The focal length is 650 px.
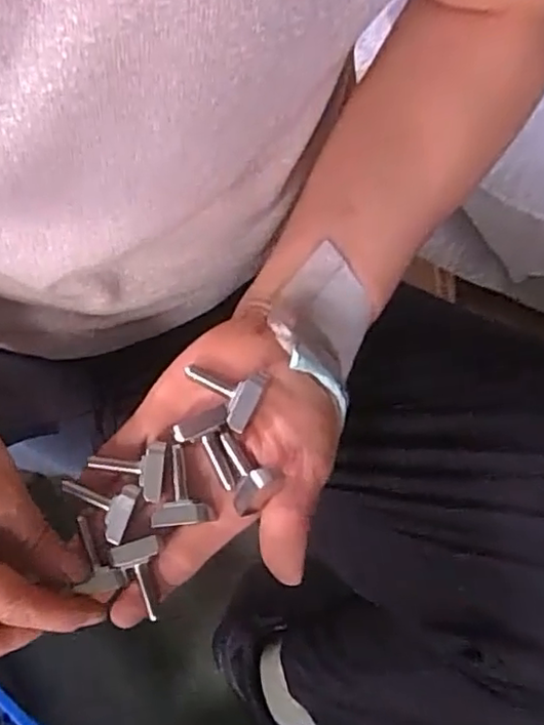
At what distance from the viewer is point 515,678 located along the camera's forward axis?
0.30 m

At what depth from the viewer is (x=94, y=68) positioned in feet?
0.62

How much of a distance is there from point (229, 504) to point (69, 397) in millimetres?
157

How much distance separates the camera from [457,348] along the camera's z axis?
348mm

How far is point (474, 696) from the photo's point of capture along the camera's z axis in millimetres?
335

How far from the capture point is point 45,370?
1.251 feet

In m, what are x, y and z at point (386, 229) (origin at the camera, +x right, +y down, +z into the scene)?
(0.044, -0.054, 0.321)

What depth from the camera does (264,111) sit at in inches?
9.17

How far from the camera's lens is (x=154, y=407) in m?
0.29

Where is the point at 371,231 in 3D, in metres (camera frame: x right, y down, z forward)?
(0.037, -0.053, 0.318)

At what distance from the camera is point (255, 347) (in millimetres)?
294

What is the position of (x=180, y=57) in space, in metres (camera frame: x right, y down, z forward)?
(-0.029, -0.081, 0.193)

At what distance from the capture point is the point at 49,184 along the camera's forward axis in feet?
0.76
